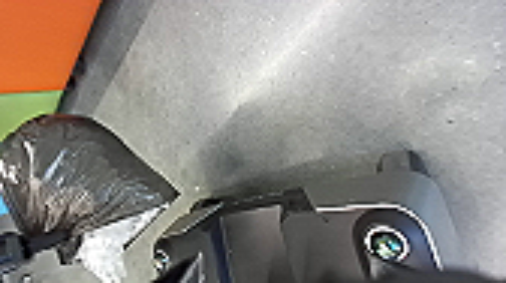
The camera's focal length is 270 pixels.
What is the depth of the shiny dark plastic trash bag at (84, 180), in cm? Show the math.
Physical span ≈ 24.8 cm
Edges: (62, 116), (100, 224)
Span in pixels = √((100 - 62)² + (224 - 116)²) = 114 px
Depth = focal length · physical span / span in pixels = 270 · 24.8 / 114 = 58.7 cm
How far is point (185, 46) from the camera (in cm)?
88.7
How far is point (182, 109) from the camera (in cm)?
95.2
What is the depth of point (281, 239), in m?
0.540
